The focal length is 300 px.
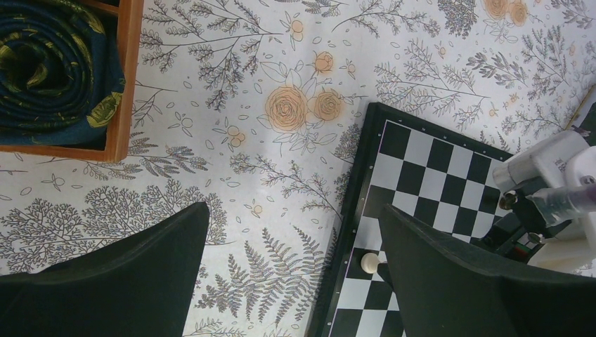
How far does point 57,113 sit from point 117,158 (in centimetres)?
4.0

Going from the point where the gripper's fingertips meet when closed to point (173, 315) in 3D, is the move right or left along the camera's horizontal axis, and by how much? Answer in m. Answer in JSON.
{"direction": "left", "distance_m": 0.042}

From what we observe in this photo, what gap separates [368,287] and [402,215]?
212 millimetres

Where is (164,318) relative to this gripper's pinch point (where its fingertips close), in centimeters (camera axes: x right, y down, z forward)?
(-4.3, 3.0, -5.0)

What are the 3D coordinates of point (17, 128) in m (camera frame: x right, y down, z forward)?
(-0.150, -0.023, 0.158)

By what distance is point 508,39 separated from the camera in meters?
0.360

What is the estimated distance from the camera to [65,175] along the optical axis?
212mm

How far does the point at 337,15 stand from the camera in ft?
0.899

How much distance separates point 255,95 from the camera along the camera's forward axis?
0.256 m

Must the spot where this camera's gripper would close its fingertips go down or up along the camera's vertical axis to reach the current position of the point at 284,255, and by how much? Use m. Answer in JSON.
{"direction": "down", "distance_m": 0.061}

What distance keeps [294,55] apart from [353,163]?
116mm

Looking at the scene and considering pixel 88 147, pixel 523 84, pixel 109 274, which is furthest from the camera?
pixel 523 84

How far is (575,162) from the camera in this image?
124 mm

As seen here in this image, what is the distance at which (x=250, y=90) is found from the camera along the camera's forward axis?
254 mm

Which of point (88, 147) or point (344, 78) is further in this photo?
point (344, 78)

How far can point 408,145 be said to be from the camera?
0.303 m

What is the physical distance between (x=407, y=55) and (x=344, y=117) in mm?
99

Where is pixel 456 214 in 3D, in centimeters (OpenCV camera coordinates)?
(17.8, 4.8, 34.1)

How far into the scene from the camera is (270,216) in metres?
0.275

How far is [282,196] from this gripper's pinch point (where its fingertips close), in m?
0.128

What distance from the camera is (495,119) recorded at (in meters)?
0.369

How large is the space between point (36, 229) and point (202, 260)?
0.118m

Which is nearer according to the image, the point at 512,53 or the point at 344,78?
the point at 344,78

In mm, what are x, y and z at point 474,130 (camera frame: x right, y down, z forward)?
(208, -49, 358)

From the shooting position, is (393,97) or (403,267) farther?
(393,97)

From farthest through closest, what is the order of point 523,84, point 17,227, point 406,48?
1. point 523,84
2. point 406,48
3. point 17,227

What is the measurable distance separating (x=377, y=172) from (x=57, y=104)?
0.821 ft
